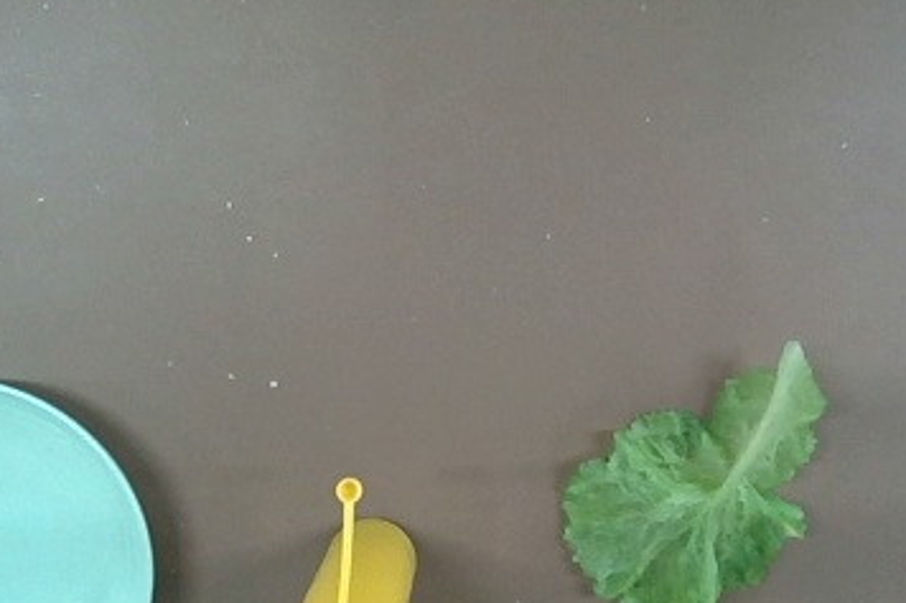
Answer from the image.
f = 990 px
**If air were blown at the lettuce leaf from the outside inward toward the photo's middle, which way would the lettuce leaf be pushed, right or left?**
Left.

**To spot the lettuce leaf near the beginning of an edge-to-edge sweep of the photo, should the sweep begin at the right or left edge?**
Right.

